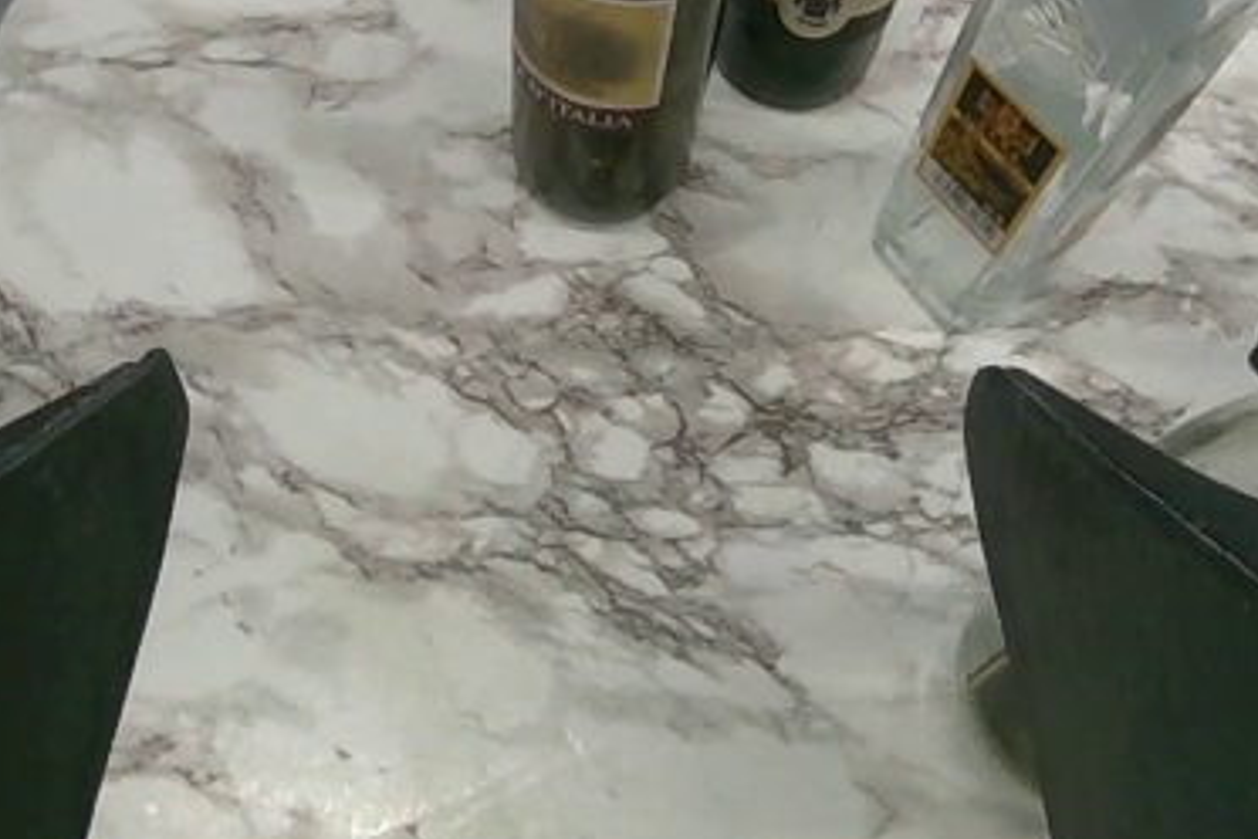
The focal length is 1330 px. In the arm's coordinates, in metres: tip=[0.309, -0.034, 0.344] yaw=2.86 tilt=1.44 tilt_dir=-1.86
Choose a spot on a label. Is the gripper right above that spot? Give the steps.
Label: pixel (985, 164)
Where the gripper would land: (503, 831)
Offset right in the image ≈ 0.150 m
Offset up in the image ≈ 0.197 m
Image right, in the arm's axes = (cos(yaw), sin(yaw)) = (cos(2.86), sin(2.86)) = (-0.961, 0.278)
Image up, in the arm's axes = (-sin(yaw), cos(yaw)) = (-0.278, -0.961)
Move = offset right · image right + offset up · image up = 0.150 · (-0.961, 0.278) + 0.197 · (-0.278, -0.961) = (-0.199, -0.148) m
New position = tip + move = (0.309, -0.034) + (-0.199, -0.148) = (0.110, -0.182) m
Distance to move = √((-0.199)² + (-0.148)²) = 0.248 m
Lined up (within 0.02 m)? 0.248 ≥ 0.02, so no
